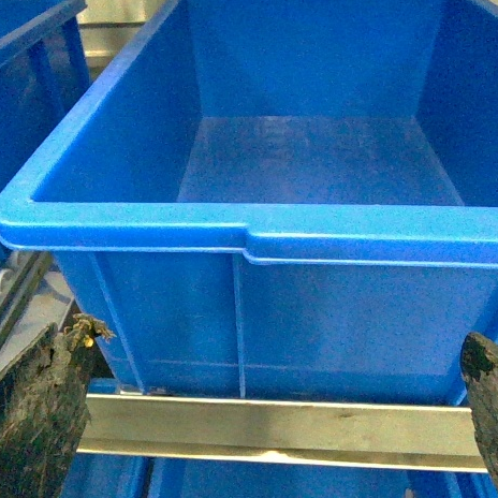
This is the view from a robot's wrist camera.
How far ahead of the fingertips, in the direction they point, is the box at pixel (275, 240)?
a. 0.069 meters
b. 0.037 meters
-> a. 0.069 meters
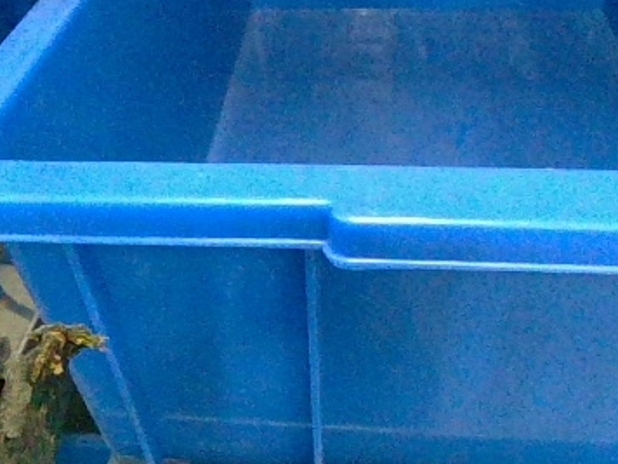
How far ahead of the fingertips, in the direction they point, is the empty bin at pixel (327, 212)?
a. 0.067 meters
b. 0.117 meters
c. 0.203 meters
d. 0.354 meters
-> a. 0.067 meters
